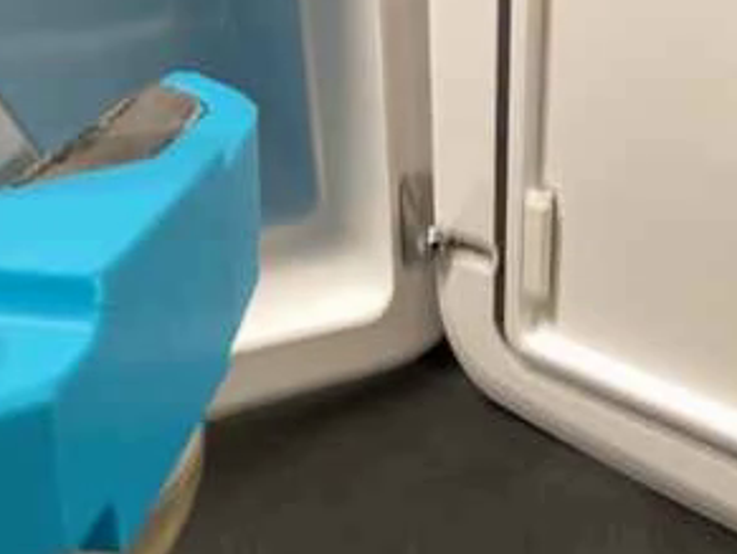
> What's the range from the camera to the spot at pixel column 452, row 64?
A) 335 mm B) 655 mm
A
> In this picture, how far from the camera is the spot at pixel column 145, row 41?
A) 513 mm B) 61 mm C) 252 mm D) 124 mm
A
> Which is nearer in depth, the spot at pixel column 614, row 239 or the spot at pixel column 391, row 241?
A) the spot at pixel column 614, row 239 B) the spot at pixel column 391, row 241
A
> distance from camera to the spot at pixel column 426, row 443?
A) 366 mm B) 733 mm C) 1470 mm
A
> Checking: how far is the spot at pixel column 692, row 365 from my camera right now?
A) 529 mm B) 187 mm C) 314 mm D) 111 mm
C
